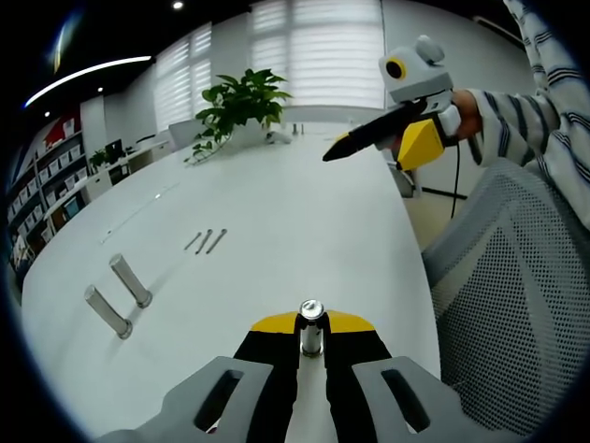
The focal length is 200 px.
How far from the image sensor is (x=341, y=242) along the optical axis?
9.64 inches

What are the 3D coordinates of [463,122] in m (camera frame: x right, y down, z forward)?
(0.185, -0.114, 0.140)

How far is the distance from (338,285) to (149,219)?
385 millimetres

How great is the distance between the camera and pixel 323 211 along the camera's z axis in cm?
31.1

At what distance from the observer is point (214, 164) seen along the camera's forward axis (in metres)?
0.625

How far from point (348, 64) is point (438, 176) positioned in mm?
1700

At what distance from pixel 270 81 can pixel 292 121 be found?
1719mm

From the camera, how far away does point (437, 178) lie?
1.911m

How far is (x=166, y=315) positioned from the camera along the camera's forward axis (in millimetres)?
159

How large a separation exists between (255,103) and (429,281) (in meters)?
0.813

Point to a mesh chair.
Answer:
[520, 306]

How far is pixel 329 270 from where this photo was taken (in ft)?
0.679

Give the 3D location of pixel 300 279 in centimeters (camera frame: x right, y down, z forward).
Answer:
(0.5, 6.0, 19.9)

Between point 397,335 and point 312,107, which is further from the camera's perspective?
point 312,107

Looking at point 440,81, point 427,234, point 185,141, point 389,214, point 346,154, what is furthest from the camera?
point 427,234

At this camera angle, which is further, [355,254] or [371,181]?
[371,181]

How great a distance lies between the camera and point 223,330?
0.151m

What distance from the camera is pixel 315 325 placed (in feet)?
0.338
